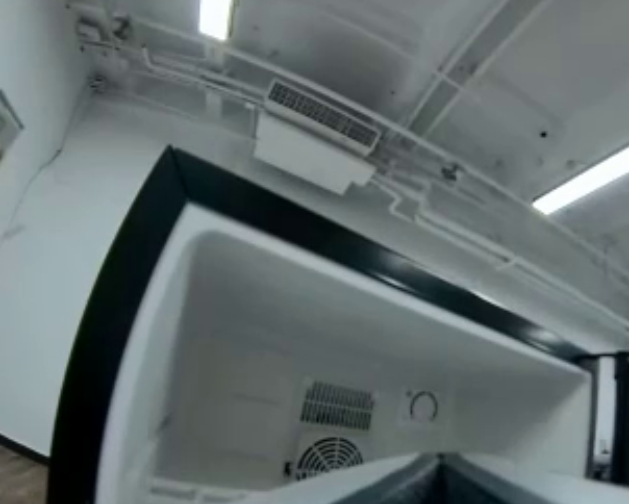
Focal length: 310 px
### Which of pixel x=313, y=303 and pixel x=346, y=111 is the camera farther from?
Pixel x=346, y=111

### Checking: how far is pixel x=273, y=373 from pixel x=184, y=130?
Around 3.080 m

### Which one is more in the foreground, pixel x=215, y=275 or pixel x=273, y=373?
Pixel x=215, y=275

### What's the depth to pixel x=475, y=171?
Around 2.255 m

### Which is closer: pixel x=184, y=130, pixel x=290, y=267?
Pixel x=290, y=267

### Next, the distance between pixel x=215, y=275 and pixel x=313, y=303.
Around 0.061 m

